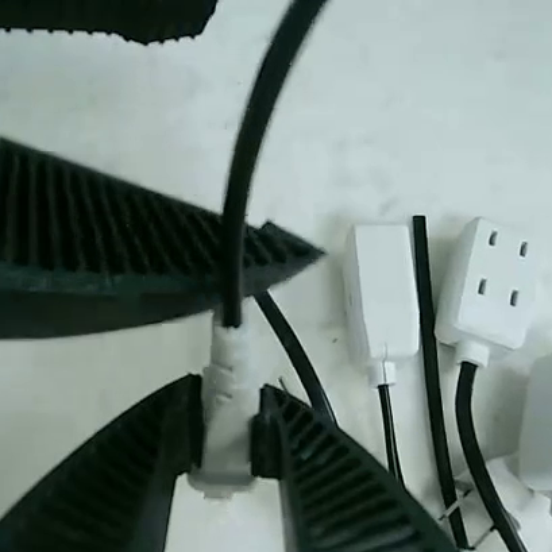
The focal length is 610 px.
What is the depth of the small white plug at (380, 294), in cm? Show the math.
True span ≈ 6.0 cm
Endpoints: (375, 224), (388, 383)
Apparent span = √((388 - 375)² + (383 - 224)²) = 160 px
Depth = focal length × true span / apparent span = 610 × 6.0 / 160 = 22.9 cm
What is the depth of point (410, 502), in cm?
9.5
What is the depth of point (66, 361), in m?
0.227
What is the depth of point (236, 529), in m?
0.207
